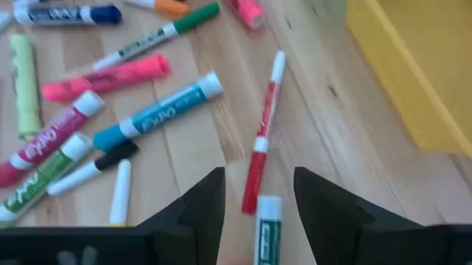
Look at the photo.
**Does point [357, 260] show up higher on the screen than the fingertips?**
No.

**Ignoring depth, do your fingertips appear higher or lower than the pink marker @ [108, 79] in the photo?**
Lower.

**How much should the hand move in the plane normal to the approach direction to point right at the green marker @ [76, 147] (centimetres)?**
Left 14.8cm, down 2.8cm.

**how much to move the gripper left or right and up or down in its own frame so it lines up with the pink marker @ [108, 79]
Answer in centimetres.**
Left 12.8cm, up 2.5cm.

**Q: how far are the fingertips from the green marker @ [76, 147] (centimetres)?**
17.6cm.

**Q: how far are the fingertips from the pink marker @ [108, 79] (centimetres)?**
18.2cm.

